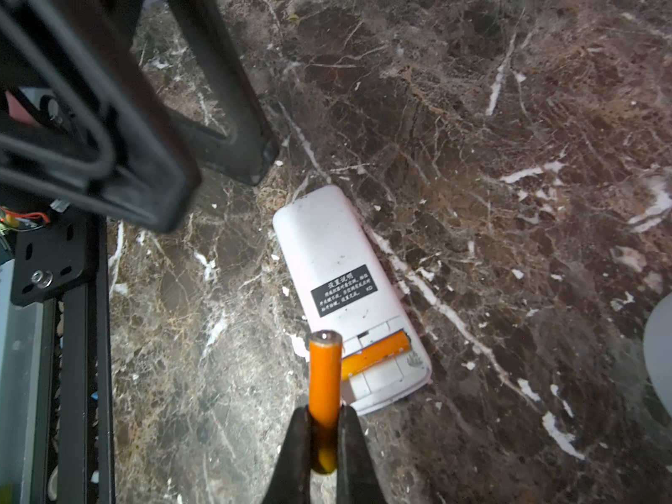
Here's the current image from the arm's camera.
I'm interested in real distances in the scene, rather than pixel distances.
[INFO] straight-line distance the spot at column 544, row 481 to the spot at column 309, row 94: 0.29 metres
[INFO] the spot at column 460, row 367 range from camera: 0.16 metres
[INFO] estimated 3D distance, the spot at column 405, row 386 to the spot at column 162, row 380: 0.16 metres
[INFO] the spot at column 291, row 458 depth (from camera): 0.07 metres
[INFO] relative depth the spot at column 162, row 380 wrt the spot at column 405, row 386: 0.03 metres
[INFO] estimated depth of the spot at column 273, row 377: 0.17 metres
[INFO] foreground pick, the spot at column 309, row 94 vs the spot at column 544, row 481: the spot at column 544, row 481
